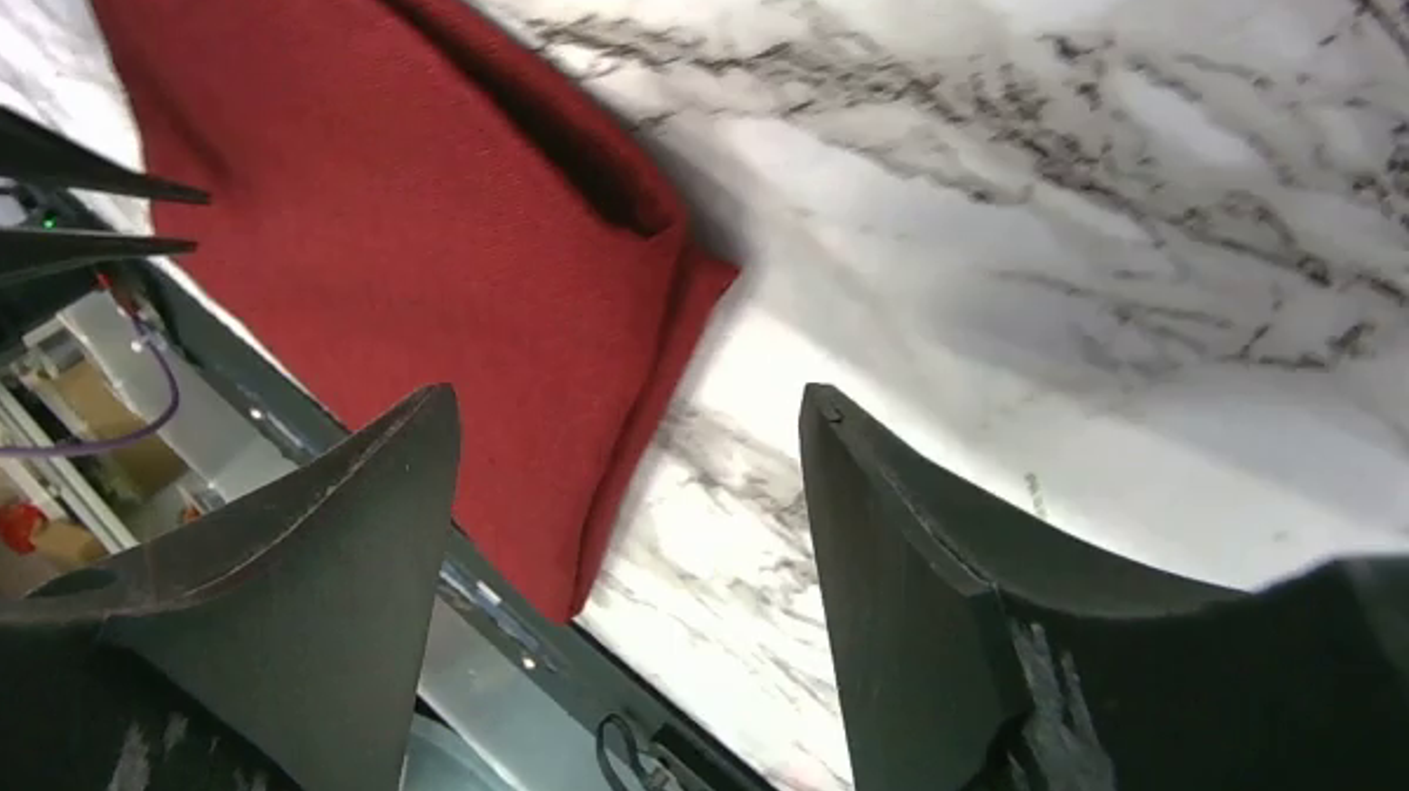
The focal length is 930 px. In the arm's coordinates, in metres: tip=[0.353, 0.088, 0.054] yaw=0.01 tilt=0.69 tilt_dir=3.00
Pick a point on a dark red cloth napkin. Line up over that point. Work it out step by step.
Dark red cloth napkin: at (430, 214)
Where the gripper would land: (770, 268)
Offset right in the image ≈ -0.099 m
Offset up in the image ≈ -0.035 m (measured parallel to the ground, though from here the point appears above the landing spot)
Image right, in the arm's axes = (cos(yaw), sin(yaw)) = (cos(0.01), sin(0.01)) = (1.000, 0.010)
Image up, in the arm's axes = (-sin(yaw), cos(yaw)) = (-0.010, 1.000)
Move = offset right × image right + offset up × image up = -0.099 × (1.000, 0.010) + (-0.035) × (-0.010, 1.000) = (-0.099, -0.036) m
Goal = tip + move = (0.353, 0.088) + (-0.099, -0.036) = (0.254, 0.052) m
Length of the move = √((-0.099)² + (-0.036)²) = 0.105 m
Lined up to begin with (within 0.02 m)? 0.105 ≥ 0.02, so no
